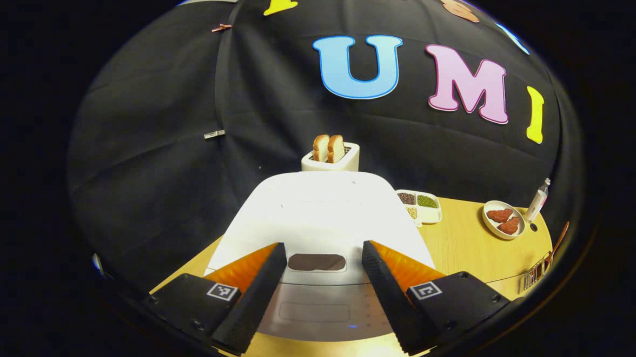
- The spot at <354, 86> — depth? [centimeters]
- I'd say 51.4cm.
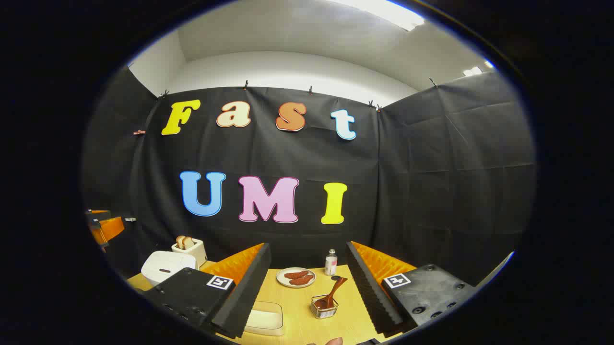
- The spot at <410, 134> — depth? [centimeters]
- I'd say 83.1cm.
